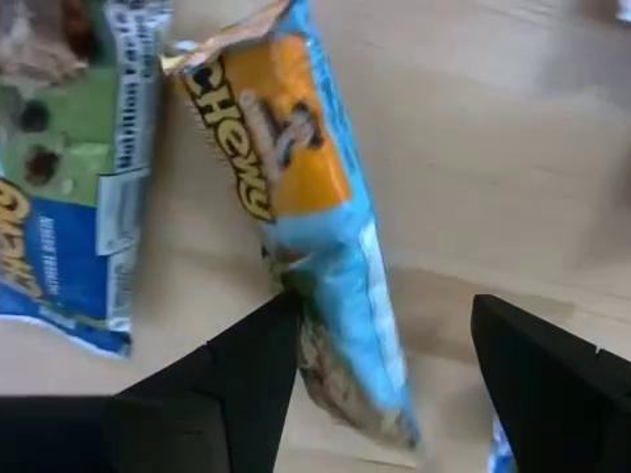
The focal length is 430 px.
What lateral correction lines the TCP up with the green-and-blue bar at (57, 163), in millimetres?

Left: 72mm

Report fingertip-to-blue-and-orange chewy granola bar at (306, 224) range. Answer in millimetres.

Roughly 36mm

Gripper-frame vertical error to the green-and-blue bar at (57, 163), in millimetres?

Up: 40mm

